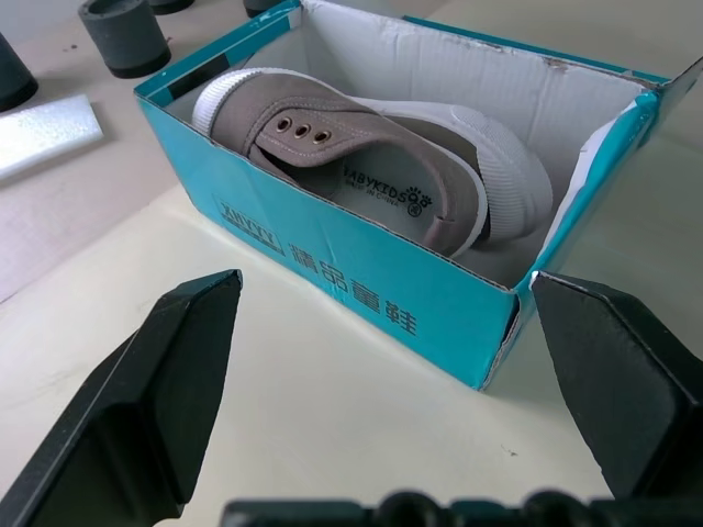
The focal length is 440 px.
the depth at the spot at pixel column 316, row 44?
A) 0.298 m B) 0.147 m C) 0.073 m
A

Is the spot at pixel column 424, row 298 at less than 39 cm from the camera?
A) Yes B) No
A

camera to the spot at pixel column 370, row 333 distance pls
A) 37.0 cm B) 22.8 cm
B

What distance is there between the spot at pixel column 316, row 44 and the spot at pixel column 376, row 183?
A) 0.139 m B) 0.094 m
A

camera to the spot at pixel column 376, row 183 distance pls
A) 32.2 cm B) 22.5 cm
B

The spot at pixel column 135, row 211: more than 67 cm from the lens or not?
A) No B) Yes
A

